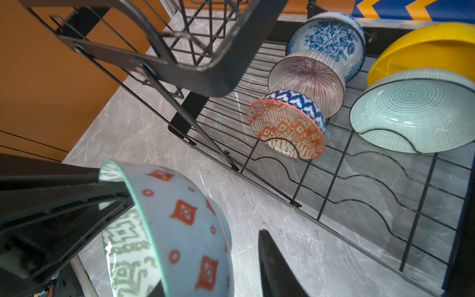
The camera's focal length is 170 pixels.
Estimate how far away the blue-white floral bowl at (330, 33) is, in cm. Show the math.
Physical span ≈ 10.9 cm
Edge pixels: (300, 27), (364, 56)
Apparent span = √((364 − 300)² + (56 − 27)²) = 70 px
Depth = focal length × physical span ÷ apparent span = 170 × 10.9 ÷ 70 = 26.5 cm
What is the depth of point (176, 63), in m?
0.073
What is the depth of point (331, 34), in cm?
28.2
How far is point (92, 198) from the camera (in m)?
0.104
